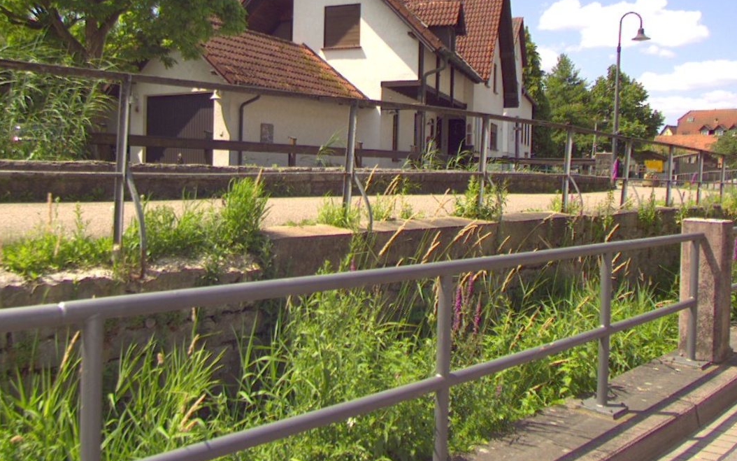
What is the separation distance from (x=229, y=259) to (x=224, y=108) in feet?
40.9

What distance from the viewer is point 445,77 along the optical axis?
78.6ft

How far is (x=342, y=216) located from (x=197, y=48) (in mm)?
9893

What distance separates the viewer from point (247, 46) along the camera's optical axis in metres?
17.8

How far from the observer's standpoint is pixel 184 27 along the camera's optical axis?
42.0ft

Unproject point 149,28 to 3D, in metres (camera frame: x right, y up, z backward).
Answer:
(-4.30, 3.82, -13.00)

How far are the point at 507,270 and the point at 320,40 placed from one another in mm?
15803

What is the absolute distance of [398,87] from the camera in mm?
22145

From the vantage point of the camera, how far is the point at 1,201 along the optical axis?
5731 millimetres

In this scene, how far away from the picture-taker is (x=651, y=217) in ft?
33.2

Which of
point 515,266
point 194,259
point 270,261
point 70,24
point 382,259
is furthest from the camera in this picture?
point 70,24

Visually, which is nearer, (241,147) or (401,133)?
(241,147)

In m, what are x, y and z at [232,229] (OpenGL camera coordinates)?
(-0.93, 0.01, -4.64)

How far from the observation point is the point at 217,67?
1559 cm

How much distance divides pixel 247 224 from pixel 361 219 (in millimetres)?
979

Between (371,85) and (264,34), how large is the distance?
3598 millimetres

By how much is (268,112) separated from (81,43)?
5.45 meters

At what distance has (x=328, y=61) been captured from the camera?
2141 centimetres

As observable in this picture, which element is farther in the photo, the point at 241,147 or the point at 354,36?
the point at 354,36

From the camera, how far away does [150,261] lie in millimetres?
3762

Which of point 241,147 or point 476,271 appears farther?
point 241,147

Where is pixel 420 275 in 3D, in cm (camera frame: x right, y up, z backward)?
(41, -36, -588)

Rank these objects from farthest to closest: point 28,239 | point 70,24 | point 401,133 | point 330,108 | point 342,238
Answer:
point 401,133 > point 330,108 > point 70,24 > point 342,238 > point 28,239
